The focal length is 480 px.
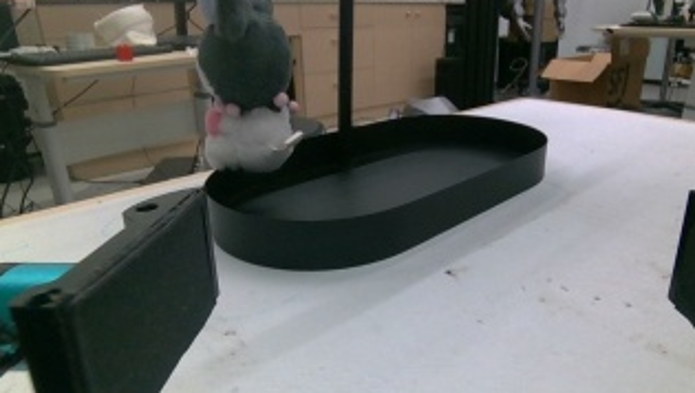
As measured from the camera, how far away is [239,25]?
0.932 ft

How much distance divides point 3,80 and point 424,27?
7.925 feet

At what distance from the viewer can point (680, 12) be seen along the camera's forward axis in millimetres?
1877

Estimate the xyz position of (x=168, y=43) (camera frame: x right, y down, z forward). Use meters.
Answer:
(-0.618, -0.535, 1.717)

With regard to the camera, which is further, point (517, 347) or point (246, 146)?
point (246, 146)

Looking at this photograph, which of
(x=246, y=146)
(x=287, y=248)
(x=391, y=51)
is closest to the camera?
(x=287, y=248)

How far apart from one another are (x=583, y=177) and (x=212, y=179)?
0.970ft

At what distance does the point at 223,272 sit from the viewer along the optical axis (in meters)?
0.268

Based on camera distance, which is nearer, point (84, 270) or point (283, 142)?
point (84, 270)

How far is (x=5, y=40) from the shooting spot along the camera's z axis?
151.7 centimetres

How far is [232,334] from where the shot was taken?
0.713 feet

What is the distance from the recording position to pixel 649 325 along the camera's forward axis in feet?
0.671

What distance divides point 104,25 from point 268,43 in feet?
5.379

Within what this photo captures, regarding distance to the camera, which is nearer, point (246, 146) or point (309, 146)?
point (246, 146)

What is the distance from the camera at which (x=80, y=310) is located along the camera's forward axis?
59 mm

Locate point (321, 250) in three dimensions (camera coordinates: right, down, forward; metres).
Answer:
(-0.014, 0.029, 0.260)

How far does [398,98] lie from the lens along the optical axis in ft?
10.989

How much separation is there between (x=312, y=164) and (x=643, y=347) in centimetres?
27.5

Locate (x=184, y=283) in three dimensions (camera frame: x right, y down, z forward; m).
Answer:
(-0.027, 0.015, 0.085)

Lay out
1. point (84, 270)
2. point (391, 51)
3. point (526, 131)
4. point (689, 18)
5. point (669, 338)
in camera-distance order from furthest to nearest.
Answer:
point (391, 51), point (689, 18), point (526, 131), point (669, 338), point (84, 270)

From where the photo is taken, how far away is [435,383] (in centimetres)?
18.2

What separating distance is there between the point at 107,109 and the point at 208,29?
223.5cm

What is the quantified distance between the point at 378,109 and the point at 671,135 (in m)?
2.830
